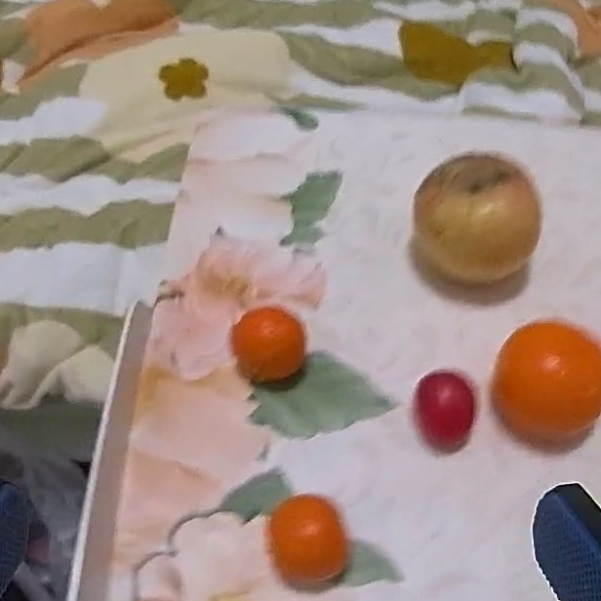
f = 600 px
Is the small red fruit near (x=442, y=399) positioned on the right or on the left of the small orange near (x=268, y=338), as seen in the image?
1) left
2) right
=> 2) right
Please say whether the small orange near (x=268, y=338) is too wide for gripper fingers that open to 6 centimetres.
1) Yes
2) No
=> 2) No
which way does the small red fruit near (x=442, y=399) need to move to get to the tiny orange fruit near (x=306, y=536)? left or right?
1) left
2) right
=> 1) left
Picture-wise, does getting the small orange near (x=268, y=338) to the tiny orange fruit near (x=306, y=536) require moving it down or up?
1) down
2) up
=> 1) down
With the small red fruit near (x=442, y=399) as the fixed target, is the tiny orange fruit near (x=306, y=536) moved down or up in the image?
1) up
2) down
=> 1) up
